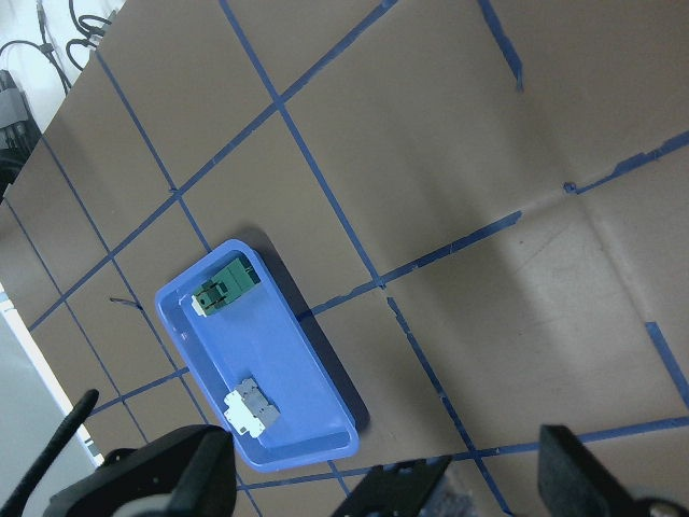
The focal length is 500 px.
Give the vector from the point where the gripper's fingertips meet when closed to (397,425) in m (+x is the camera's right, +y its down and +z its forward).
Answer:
(0.054, 0.158, 0.484)

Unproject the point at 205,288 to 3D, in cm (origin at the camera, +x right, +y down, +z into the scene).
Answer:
(-19.7, 4.1, 69.8)

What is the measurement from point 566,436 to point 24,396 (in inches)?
54.22

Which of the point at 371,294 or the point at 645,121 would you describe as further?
the point at 371,294

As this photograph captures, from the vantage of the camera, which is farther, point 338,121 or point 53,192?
point 53,192

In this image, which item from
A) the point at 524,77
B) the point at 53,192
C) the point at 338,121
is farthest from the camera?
the point at 53,192

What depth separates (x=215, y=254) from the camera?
26.76 inches

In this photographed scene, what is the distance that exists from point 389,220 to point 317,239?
0.105 metres

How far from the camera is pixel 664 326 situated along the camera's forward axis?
0.441m

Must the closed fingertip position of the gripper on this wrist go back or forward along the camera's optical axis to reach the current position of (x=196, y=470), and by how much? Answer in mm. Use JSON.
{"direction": "back", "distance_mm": 39}

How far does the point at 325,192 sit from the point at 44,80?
0.645m

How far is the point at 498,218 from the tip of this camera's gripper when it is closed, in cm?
36.7

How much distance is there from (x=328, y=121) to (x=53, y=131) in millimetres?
555

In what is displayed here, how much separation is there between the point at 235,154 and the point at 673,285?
0.497 m

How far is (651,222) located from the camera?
0.419m

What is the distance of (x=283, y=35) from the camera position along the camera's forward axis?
0.544 meters

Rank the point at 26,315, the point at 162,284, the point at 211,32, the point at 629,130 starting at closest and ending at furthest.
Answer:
the point at 629,130, the point at 211,32, the point at 162,284, the point at 26,315

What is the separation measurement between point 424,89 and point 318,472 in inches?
22.54

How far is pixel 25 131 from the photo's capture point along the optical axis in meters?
0.950

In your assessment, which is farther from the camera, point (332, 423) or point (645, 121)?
point (332, 423)

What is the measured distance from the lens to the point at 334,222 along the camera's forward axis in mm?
592

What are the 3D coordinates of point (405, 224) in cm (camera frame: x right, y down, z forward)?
(6.3, -3.7, 54.2)

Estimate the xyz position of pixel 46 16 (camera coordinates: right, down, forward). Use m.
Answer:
(-0.505, -0.407, 0.836)

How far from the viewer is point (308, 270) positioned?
0.637 metres

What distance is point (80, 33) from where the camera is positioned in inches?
30.91

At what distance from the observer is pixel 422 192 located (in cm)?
52.0

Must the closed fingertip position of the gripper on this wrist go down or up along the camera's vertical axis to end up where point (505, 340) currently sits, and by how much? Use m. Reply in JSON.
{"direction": "down", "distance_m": 0.029}
